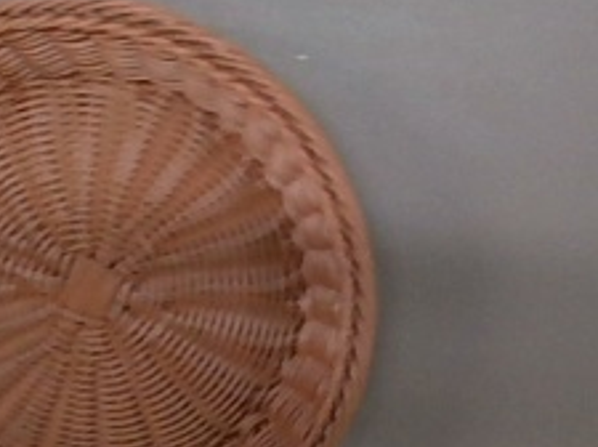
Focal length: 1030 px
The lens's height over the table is 55 cm.
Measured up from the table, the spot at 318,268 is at 4 cm.
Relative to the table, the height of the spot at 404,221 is 0 cm.
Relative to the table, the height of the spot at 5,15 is 6 cm.
